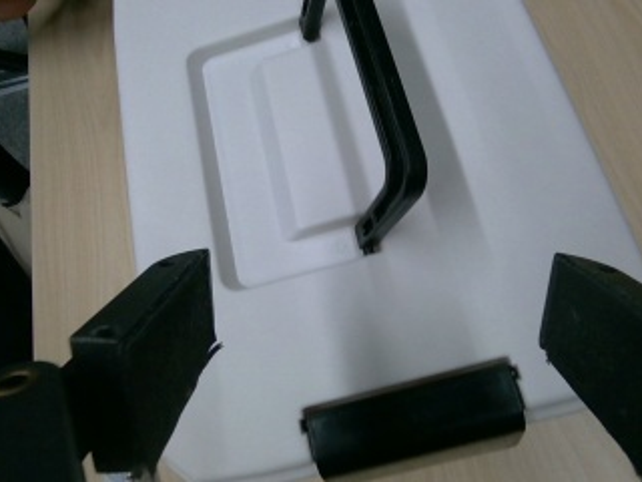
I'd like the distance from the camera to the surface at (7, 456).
around 0.049 meters

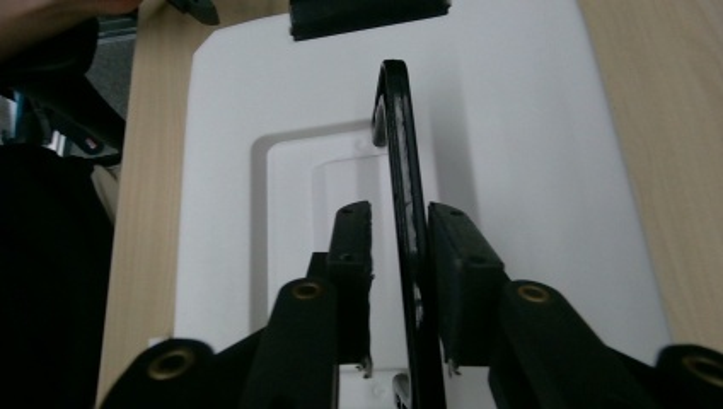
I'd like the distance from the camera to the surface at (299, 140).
around 0.160 meters

